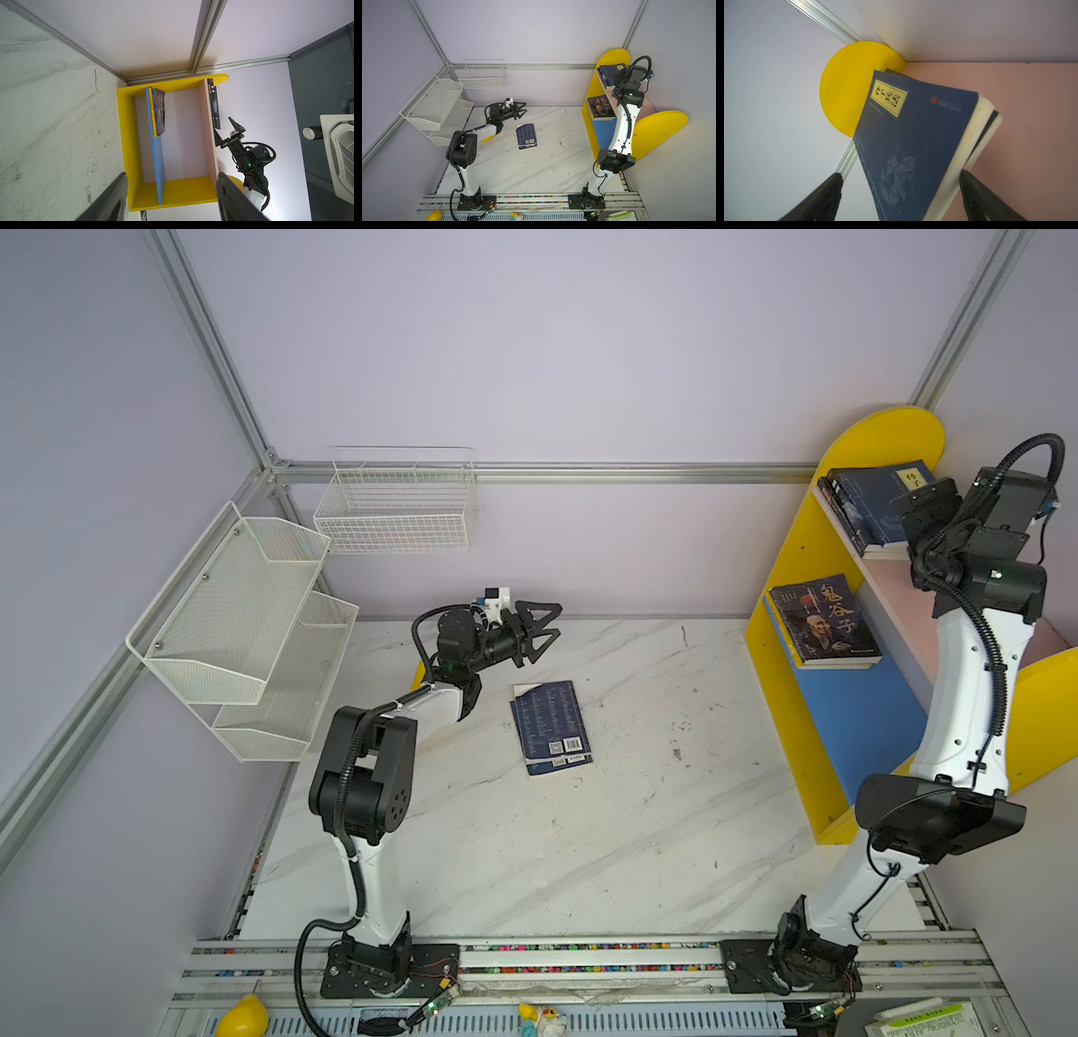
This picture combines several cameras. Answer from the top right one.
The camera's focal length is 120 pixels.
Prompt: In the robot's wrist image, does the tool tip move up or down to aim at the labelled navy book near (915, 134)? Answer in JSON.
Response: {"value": "up"}

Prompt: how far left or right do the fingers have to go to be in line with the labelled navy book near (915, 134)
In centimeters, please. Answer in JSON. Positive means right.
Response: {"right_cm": 1.6}

